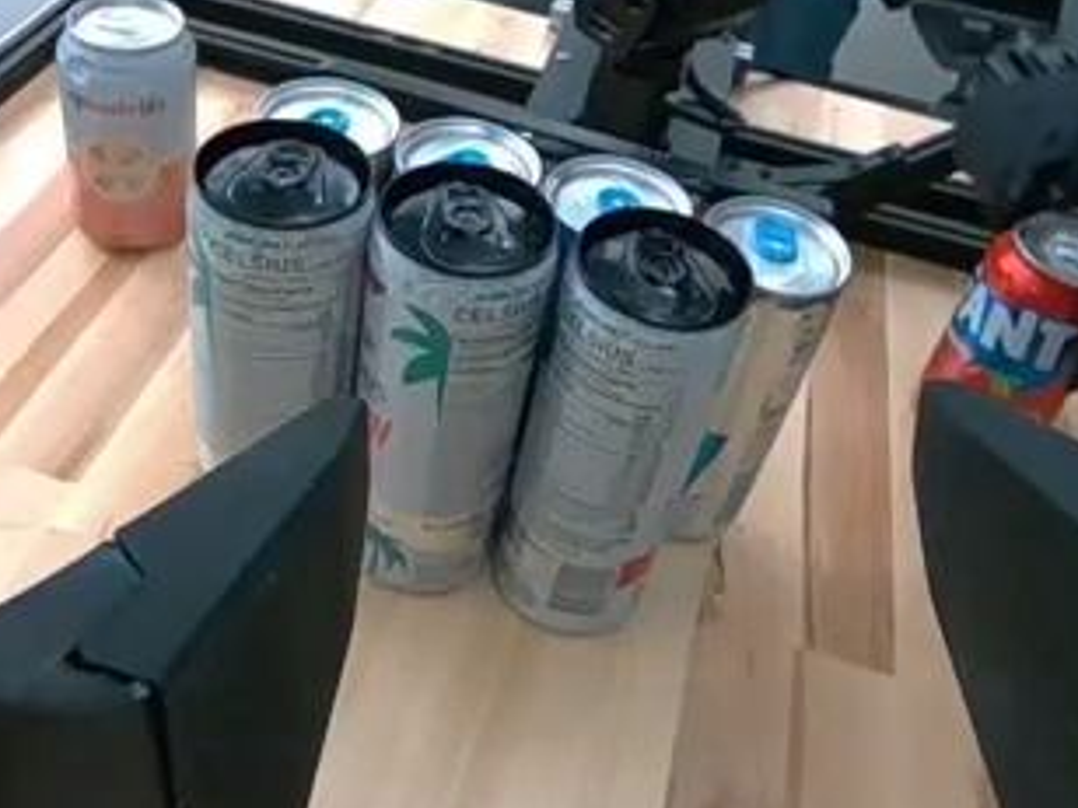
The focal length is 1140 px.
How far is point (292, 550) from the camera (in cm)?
8.3
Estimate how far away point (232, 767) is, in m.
0.074
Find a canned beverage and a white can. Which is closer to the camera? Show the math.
Canned beverage: pixel (281, 173), depth ≈ 34.8 cm
White can: pixel (127, 47), depth ≈ 52.9 cm
Compare the depths: 34.8 < 52.9
Closer: canned beverage
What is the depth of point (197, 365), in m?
0.373
